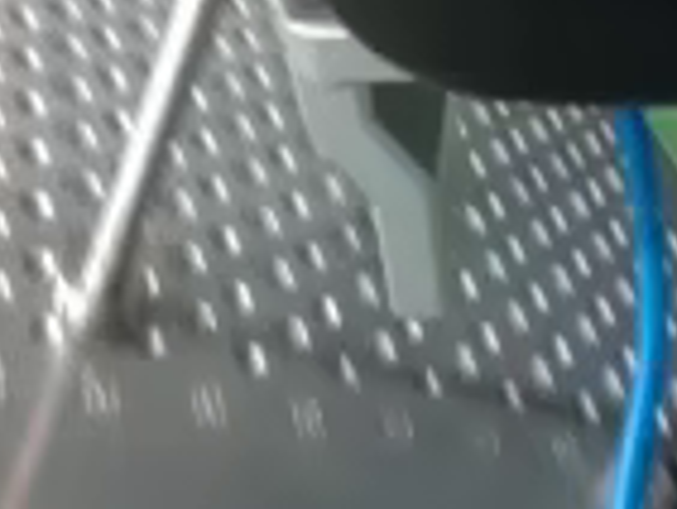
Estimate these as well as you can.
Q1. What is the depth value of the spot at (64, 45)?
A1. roughly 38.4 cm

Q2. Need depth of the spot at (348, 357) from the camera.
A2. roughly 31.7 cm

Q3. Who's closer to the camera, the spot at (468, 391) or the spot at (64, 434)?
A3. the spot at (64, 434)

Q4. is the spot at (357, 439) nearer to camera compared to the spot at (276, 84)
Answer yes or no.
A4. yes

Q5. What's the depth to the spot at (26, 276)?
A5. roughly 30.4 cm

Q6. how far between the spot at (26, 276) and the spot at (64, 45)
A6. roughly 9.9 cm

